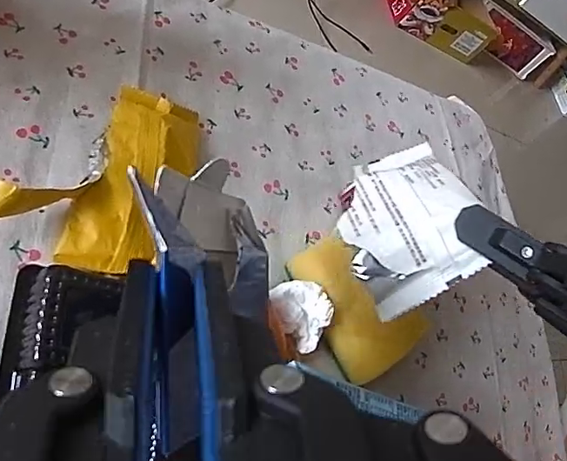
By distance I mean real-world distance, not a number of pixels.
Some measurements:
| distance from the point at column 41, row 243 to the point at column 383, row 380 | 21.9 cm |
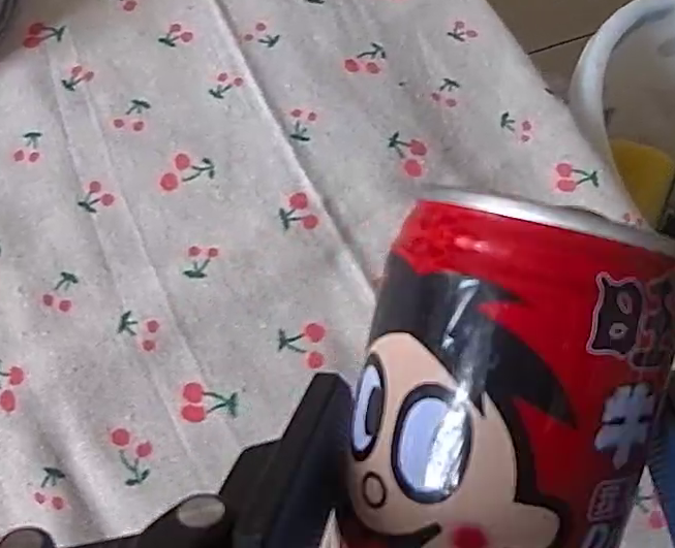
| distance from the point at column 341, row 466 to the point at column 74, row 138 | 15.8 cm |
